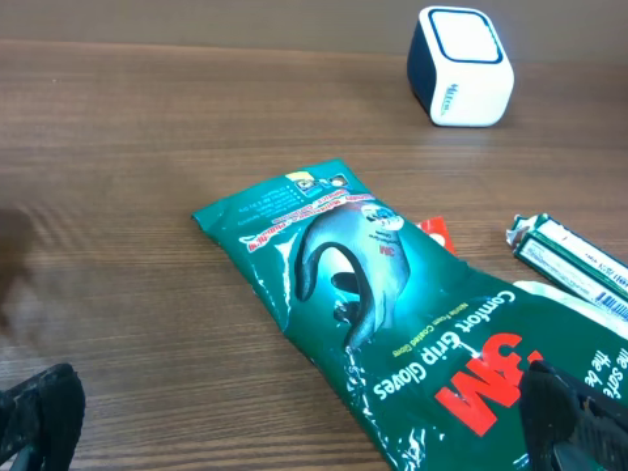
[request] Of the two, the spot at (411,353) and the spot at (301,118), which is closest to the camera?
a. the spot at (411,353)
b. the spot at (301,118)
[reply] a. the spot at (411,353)
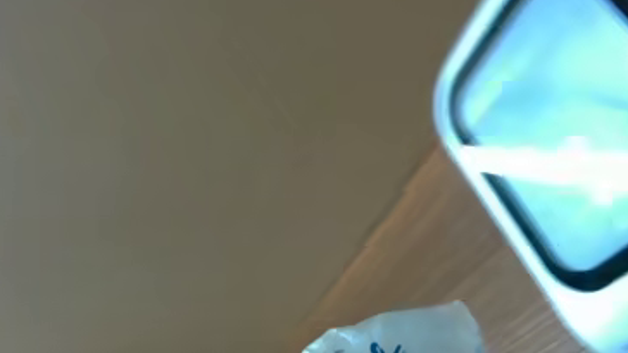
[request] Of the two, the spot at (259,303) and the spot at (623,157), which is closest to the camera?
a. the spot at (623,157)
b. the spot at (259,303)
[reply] a. the spot at (623,157)
